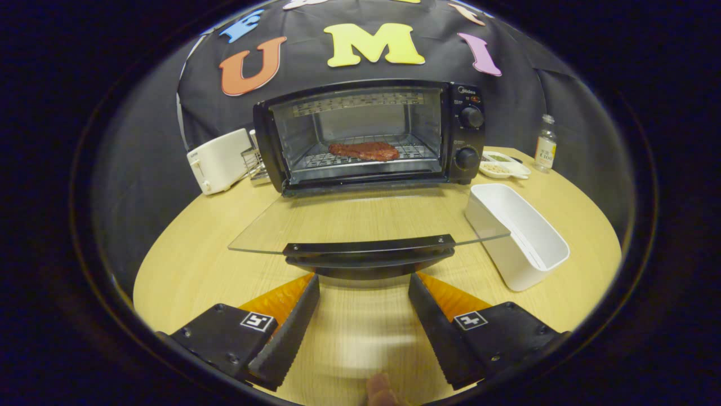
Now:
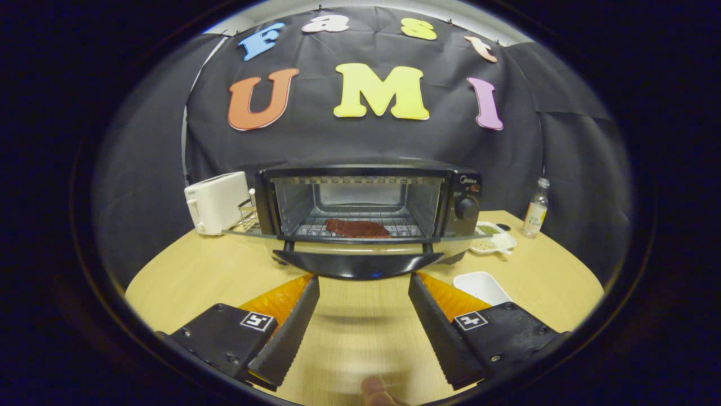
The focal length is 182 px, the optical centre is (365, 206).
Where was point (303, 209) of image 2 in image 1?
[305, 142]
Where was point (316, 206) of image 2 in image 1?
[319, 142]
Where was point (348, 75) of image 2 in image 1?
[337, 34]
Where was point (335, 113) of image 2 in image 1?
[329, 63]
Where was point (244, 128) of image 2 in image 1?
[239, 93]
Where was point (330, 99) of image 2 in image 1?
[322, 54]
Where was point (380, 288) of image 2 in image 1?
[393, 207]
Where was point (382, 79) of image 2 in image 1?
[371, 34]
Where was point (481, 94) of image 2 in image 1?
[474, 46]
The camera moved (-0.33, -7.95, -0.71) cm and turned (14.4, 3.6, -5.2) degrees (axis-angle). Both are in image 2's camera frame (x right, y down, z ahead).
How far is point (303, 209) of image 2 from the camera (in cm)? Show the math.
Same point in image 1: (305, 142)
Lens distortion: too large to triangulate
Depth by eye ≈ 36.1 cm
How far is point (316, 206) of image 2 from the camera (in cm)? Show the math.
Same point in image 1: (319, 142)
Lens distortion: too large to triangulate
Depth by eye ≈ 44.0 cm
